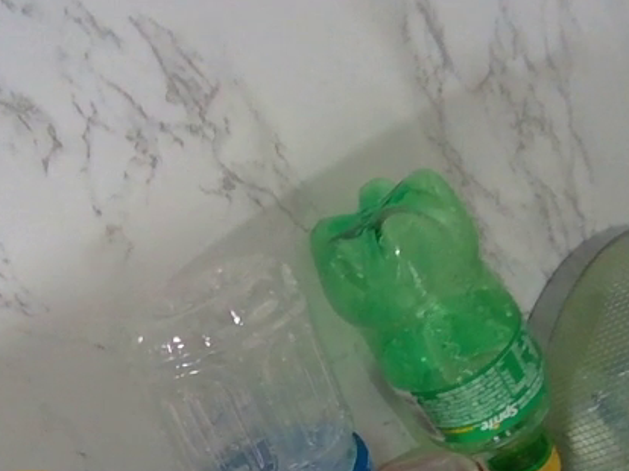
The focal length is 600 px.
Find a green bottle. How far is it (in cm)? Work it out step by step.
Location: (441, 325)
Edges: (385, 373), (516, 305)
Size in the image = sqrt((516 - 385)^2 + (373 - 305)^2) = 148 px
True size: about 5.7 cm
Distance from the camera = focal length * true size / size in the image = 600 * 5.7 / 148 = 23.1 cm
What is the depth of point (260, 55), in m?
0.227
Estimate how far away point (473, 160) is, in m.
0.289
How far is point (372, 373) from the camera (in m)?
0.271
